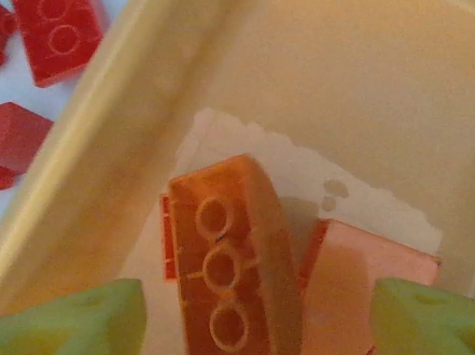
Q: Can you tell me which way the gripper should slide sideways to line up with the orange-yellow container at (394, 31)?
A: right
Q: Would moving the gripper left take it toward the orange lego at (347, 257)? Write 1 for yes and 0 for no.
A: 0
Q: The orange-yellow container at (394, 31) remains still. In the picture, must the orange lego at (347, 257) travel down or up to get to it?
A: up
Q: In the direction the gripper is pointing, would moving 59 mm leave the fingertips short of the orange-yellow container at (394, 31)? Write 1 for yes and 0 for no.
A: 1
